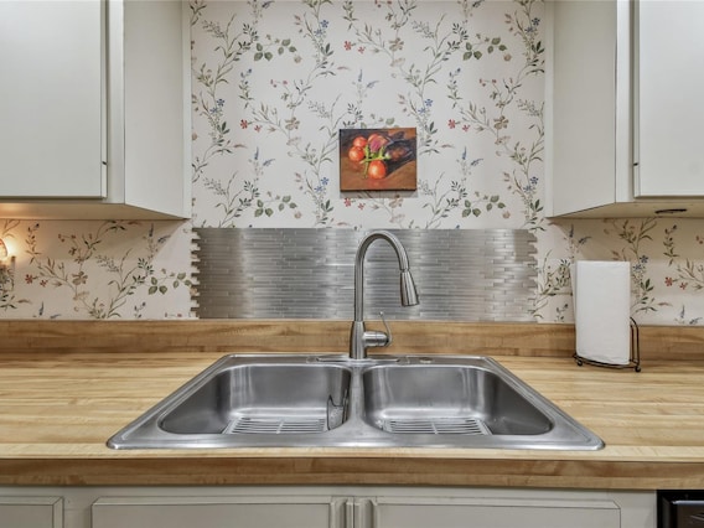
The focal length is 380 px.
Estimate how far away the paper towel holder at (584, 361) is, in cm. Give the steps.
Edges: (573, 354), (640, 354)
Real size ≈ 21.1 cm
Size in pixels = 640 - 573 = 67 px
Distance = focal length * real size / size in pixels = 380 * 21.1 / 67 = 119.7 cm
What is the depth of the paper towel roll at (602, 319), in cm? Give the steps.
Edges: (602, 260), (602, 363)
Real size ≈ 30.4 cm
Size in pixels = 363 - 260 = 103 px
Distance = focal length * real size / size in pixels = 380 * 30.4 / 103 = 112.2 cm
